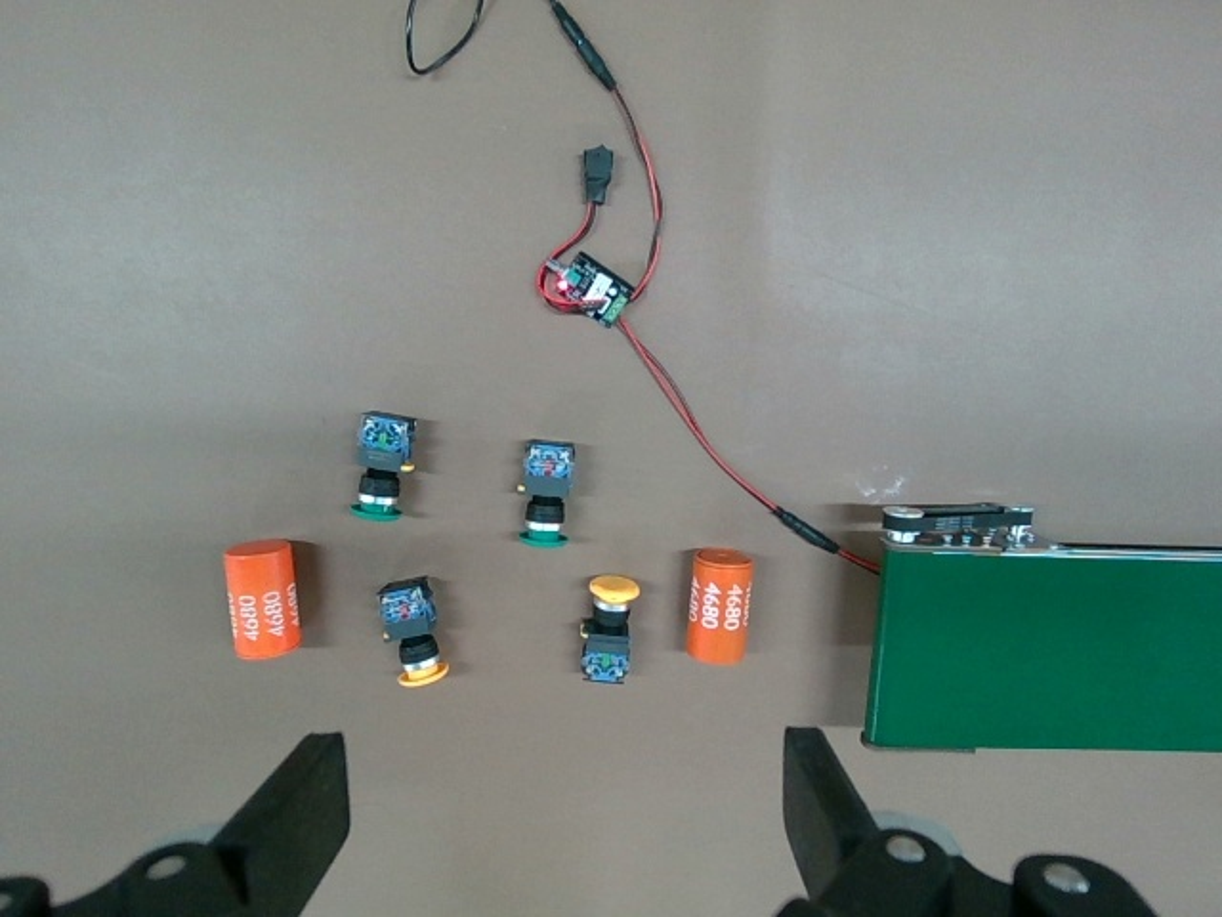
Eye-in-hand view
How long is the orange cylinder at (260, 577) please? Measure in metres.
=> 0.087 m
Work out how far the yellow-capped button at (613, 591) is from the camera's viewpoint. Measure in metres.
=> 0.562 m
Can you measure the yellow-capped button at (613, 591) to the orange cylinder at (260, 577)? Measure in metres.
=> 0.260 m
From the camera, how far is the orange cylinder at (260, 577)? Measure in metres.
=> 0.539 m
